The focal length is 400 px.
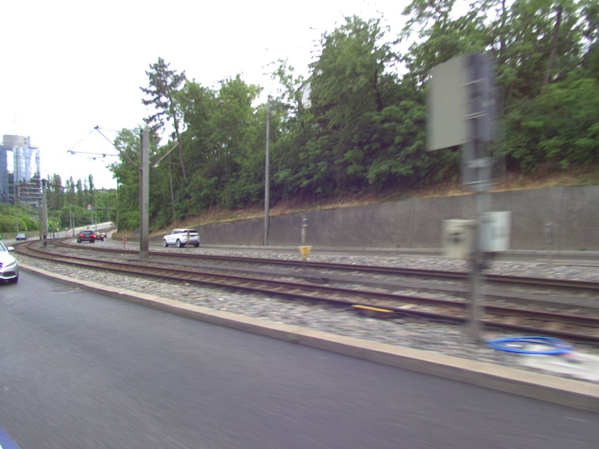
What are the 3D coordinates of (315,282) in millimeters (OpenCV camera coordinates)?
(463, 1607, 11353)

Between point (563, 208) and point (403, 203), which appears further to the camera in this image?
point (403, 203)

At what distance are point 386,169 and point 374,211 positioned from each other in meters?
2.69

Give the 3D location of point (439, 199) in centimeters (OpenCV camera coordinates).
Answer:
(798, -138, 2254)

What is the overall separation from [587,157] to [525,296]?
50.8 feet

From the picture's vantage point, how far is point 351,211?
86.8 feet

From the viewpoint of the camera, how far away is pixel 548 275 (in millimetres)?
10272

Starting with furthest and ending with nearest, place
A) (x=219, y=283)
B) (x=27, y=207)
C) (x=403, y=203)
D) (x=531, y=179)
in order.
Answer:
(x=27, y=207), (x=403, y=203), (x=531, y=179), (x=219, y=283)

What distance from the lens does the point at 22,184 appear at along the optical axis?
3726cm

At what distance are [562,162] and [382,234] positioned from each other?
1008 cm

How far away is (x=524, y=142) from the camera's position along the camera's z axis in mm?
20542

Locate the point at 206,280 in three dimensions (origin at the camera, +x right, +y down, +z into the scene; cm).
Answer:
(-259, 152, 1097)

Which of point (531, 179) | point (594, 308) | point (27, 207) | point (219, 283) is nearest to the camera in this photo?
point (594, 308)

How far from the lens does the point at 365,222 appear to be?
25631 mm

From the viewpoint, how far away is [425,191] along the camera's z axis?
2440 cm

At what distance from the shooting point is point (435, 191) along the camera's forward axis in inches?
939

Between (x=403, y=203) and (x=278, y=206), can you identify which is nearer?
(x=403, y=203)

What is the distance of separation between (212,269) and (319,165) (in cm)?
1616

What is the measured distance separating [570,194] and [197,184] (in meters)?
34.3

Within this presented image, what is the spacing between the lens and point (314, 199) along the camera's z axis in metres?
31.3

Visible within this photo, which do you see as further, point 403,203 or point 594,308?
point 403,203

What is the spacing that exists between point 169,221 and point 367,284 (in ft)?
139

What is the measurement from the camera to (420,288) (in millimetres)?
9387
